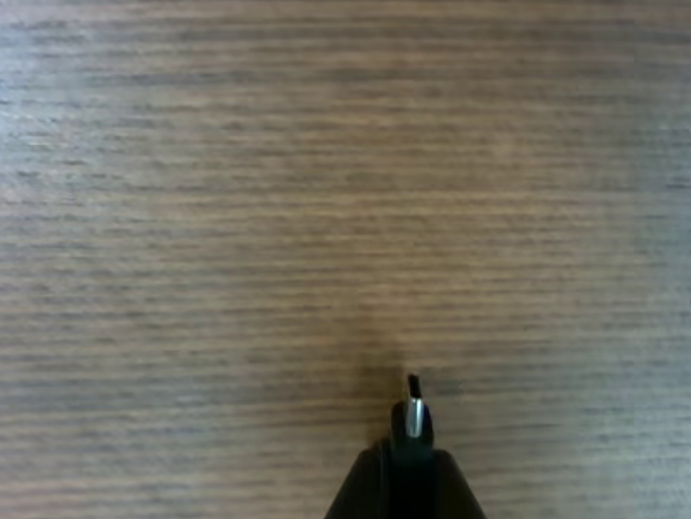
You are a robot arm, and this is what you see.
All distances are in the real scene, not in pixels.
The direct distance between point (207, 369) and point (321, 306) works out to 0.9 inches.
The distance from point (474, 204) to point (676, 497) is 2.8 inches.
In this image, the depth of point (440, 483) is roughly 3.0 inches.
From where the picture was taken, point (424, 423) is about 3.5 inches away.
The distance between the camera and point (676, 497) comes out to 4.0 inches.
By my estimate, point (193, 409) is 3.8 inches from the camera.
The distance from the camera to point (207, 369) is 3.7 inches.
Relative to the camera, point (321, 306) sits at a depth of 3.6 inches.
